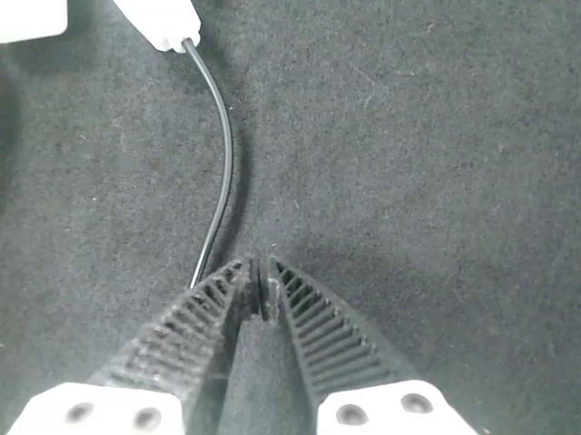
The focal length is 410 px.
- how far away is the point at column 241, row 144 from the point at column 526, row 299
a) 10.3 cm b) 6.9 cm
- a) 10.3 cm
- depth of the point at column 121, row 284
a) 8.7 cm b) 14.0 cm c) 22.6 cm d) 36.5 cm
- b) 14.0 cm
- Tell me the distance between the camera and the point at column 247, row 119.
a) 34.0 cm b) 14.2 cm c) 22.0 cm
- b) 14.2 cm
- Camera distance of the point at column 241, row 144?
a) 14.1 cm b) 9.8 cm c) 20.3 cm
- a) 14.1 cm
- What is the distance between the camera and the point at column 445, row 182?
a) 13.4 cm b) 8.1 cm
- a) 13.4 cm
